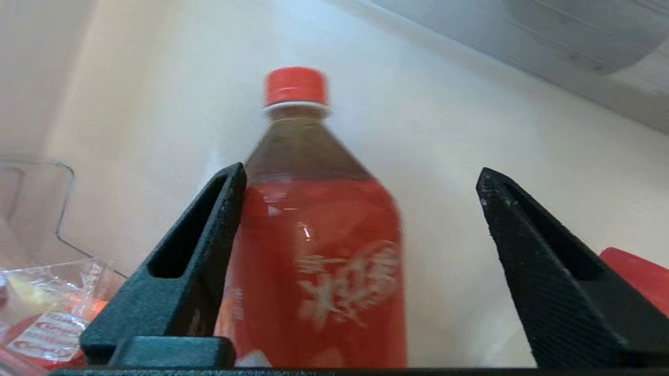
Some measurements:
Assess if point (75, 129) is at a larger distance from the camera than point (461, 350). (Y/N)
Y

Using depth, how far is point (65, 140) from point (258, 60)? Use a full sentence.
The Euclidean distance from point (65, 140) to point (258, 60) measures 13.1 centimetres.

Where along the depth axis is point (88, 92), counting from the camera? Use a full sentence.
The image puts point (88, 92) at a depth of 20.6 centimetres.

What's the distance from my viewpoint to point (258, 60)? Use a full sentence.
The z-distance from the camera to point (258, 60) is 19.8 centimetres.

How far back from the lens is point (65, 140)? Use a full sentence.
Point (65, 140) sits 20.8 centimetres from the camera.

